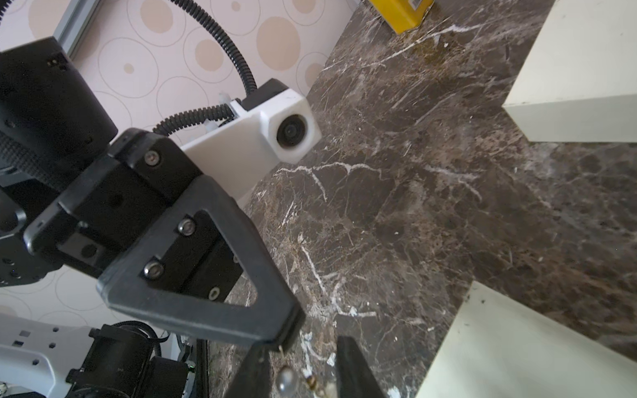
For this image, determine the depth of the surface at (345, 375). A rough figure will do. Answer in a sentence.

In this image, the depth of the surface at (345, 375) is roughly 3 inches.

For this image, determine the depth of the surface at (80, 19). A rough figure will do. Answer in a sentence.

In this image, the depth of the surface at (80, 19) is roughly 18 inches.

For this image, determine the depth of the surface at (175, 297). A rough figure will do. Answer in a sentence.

In this image, the depth of the surface at (175, 297) is roughly 4 inches.

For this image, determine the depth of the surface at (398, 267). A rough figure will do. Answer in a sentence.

In this image, the depth of the surface at (398, 267) is roughly 9 inches.

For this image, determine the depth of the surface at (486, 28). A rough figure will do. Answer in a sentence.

In this image, the depth of the surface at (486, 28) is roughly 10 inches.

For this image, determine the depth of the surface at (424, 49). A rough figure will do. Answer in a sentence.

In this image, the depth of the surface at (424, 49) is roughly 13 inches.

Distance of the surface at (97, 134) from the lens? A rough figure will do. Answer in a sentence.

The camera sees the surface at (97, 134) at a depth of 6 inches.

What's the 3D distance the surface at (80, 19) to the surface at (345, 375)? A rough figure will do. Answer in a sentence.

The distance separating the surface at (80, 19) and the surface at (345, 375) is roughly 26 inches.

